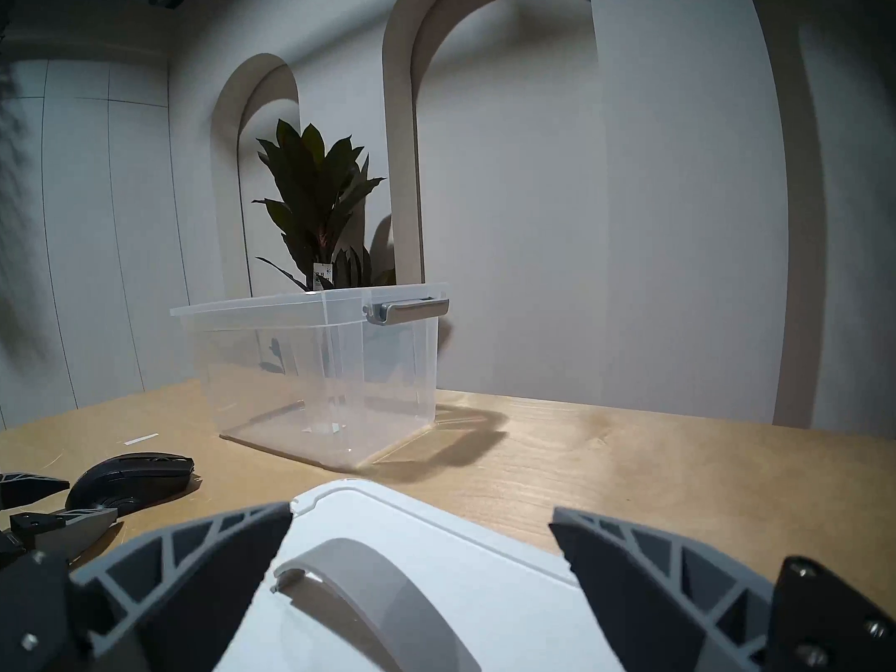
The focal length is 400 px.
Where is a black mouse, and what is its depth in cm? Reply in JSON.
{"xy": [136, 481], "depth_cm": 32.1}
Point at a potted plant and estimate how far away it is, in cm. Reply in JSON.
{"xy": [320, 183], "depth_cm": 139.6}
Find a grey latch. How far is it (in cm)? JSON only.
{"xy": [435, 661], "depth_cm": 13.3}
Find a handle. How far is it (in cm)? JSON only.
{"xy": [413, 308], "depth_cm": 36.1}
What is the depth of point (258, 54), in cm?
176.6
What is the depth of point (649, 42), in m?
0.956
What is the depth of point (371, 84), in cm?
147.7
